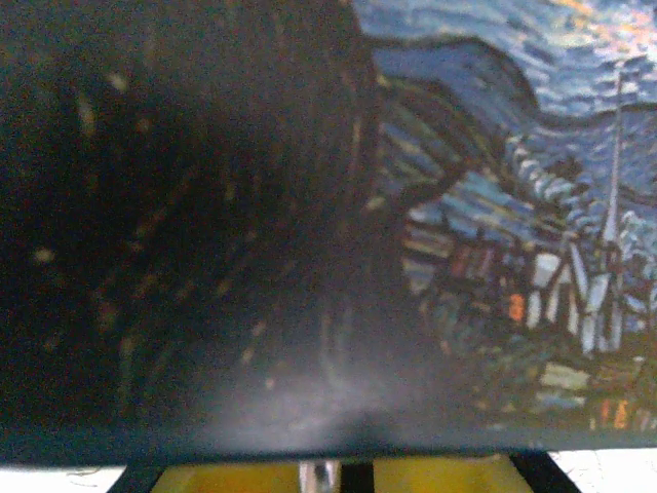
what's the real distance the spot at (x=581, y=465) to the spot at (x=620, y=464)
Answer in a sentence.

I get 32 millimetres.

what's the real distance the spot at (x=594, y=472) to the spot at (x=618, y=470)
Answer in a sentence.

I get 20 millimetres.

what depth is the spot at (x=620, y=464) at
Tell me briefly.

Around 195 millimetres.

